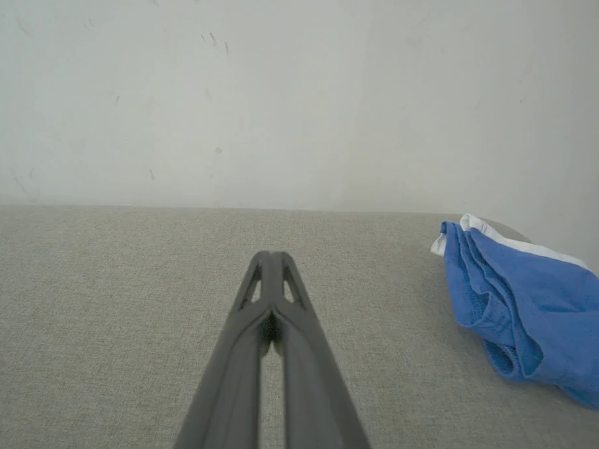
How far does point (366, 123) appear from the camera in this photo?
51.3 cm

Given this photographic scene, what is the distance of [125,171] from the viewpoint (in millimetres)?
546

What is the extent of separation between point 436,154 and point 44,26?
2.063 feet

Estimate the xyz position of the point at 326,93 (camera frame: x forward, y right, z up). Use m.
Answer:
(0.485, 0.039, 0.197)

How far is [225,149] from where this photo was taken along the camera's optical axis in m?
0.529

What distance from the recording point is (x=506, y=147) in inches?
21.44

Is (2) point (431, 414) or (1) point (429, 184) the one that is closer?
(2) point (431, 414)

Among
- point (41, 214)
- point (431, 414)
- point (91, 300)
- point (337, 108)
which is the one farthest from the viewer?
point (337, 108)

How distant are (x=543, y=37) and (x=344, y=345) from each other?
1.670ft

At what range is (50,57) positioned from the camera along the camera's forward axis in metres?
0.439

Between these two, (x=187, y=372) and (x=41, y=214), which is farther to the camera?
(x=41, y=214)

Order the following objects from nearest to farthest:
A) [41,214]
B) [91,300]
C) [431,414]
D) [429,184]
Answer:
[431,414] < [91,300] < [41,214] < [429,184]

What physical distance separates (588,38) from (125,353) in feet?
2.237

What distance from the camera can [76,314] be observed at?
0.814ft

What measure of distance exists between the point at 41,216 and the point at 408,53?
55.0 centimetres

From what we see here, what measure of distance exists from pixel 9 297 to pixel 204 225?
202 mm

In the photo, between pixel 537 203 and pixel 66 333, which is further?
pixel 537 203

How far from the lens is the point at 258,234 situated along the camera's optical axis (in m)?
0.378

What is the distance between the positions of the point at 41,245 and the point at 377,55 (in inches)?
19.41

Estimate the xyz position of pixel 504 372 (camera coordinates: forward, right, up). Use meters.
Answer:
(0.234, 0.144, -0.105)

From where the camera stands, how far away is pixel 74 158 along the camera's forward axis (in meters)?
0.530

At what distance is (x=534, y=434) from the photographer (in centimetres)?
21.0

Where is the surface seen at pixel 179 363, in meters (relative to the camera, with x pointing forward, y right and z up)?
(0.223, -0.086, -0.099)
